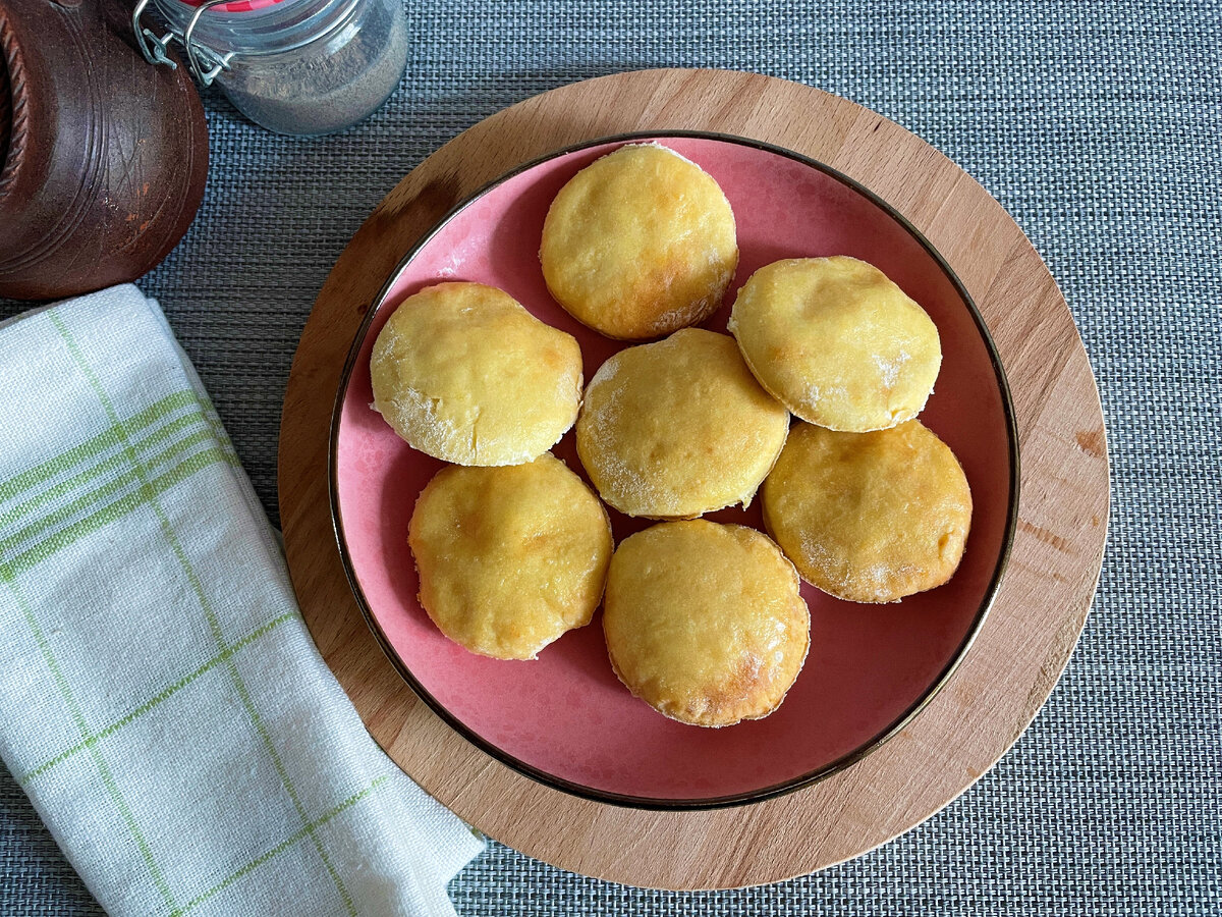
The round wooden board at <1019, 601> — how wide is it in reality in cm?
approx. 29.8 cm

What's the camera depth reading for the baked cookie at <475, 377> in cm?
approx. 44.0 cm

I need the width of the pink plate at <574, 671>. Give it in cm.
approx. 24.0 cm

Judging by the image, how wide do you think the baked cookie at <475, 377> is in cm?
approx. 7.3 cm

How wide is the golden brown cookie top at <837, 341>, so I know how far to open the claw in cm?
approx. 7.2 cm

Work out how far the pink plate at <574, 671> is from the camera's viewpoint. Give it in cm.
approx. 47.0 cm

